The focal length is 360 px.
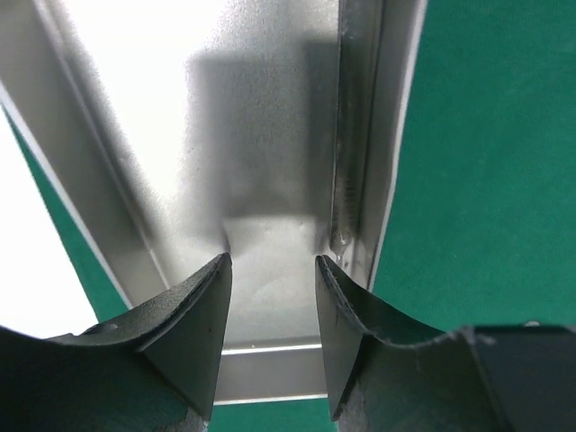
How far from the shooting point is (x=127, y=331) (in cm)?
7.0

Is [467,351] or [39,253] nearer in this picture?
[467,351]

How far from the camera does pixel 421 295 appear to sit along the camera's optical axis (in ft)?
0.603

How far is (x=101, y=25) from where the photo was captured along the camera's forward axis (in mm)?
92

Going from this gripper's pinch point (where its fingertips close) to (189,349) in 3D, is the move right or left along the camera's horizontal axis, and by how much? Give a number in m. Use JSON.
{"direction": "left", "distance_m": 0.019}

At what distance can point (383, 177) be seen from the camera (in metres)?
0.124

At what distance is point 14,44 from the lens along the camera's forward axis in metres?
0.086

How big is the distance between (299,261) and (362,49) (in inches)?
3.62

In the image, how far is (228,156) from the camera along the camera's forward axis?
0.121m

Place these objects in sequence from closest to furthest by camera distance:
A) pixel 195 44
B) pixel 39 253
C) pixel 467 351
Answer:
pixel 467 351 < pixel 195 44 < pixel 39 253

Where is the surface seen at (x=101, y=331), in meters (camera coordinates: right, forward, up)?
(-0.037, 0.071, -0.022)

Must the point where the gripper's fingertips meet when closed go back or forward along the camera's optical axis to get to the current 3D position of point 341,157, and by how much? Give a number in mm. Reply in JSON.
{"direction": "back", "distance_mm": 26}

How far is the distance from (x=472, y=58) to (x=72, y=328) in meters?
0.220

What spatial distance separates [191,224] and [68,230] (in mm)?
50

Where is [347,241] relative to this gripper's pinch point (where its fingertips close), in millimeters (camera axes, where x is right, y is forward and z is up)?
(32, 3, 8)

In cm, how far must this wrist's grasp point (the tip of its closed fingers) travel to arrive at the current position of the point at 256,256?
1.1

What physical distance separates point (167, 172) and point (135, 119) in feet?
0.070

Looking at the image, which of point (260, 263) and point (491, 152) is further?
point (260, 263)

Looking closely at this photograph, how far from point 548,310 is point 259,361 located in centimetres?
16.9

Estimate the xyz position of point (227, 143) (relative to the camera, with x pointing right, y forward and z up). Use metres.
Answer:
(-0.020, 0.118, 0.025)

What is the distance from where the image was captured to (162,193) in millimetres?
131

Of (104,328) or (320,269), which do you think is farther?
(320,269)

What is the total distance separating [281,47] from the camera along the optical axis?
98mm

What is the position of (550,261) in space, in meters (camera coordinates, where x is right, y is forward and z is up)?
(0.128, 0.170, -0.020)

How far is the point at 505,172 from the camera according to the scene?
132 mm

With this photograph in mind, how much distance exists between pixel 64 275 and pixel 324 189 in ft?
0.411

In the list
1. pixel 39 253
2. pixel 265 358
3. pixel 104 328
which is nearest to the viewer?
pixel 104 328
